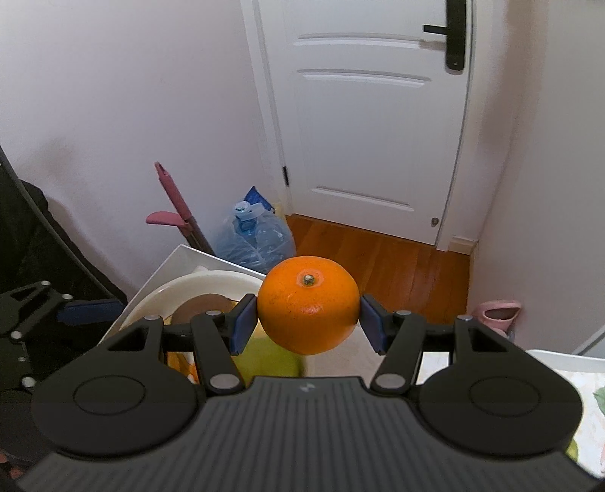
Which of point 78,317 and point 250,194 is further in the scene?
point 250,194

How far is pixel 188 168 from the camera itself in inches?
34.06

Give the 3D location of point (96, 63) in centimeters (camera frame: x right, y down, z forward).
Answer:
(-50.7, -41.1, 44.6)

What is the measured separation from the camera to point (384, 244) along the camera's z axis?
1.32 meters

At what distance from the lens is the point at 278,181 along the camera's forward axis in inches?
54.38

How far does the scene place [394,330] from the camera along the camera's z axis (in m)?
0.09

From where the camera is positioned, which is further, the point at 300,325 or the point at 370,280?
the point at 370,280

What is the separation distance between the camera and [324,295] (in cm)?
12.1

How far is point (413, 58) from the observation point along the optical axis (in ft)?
2.47

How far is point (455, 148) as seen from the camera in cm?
90.1

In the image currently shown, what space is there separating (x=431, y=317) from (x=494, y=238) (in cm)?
40.2

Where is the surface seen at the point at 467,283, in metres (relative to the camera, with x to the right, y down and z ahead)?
(0.724, 0.230, 1.103)

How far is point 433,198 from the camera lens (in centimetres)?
109.3

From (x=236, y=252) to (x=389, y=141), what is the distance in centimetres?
69.0

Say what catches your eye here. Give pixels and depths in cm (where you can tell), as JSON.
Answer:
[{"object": "pink handle", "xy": [177, 198], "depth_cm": 43.0}, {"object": "water jug", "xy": [253, 235]}, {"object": "white door", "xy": [378, 113], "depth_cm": 94.9}, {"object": "bowl", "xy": [212, 282], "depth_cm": 27.6}]

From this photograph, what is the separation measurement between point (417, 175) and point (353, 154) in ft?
0.90

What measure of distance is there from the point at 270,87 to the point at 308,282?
3.683 feet
